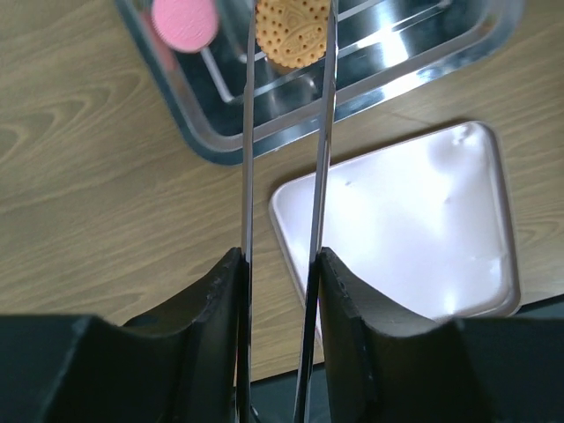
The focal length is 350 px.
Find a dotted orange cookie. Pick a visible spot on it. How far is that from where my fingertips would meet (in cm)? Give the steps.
Where the fingertips would meet: at (280, 255), depth: about 14.9 cm
Dotted orange cookie: at (295, 40), depth: about 19.6 cm
Forward = object depth - fingertip depth = 19.6 - 14.9 = 4.7 cm
Right of the fingertips: about 0.8 cm
Down from the fingertips: about -11.8 cm
Total distance = sqrt(forward^2 + right^2 + down^2) = sqrt(4.7^2 + 0.8^2 + (-11.8)^2) = 12.7 cm
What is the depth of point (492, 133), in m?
0.269
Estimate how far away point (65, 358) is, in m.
0.034
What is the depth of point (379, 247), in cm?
30.2
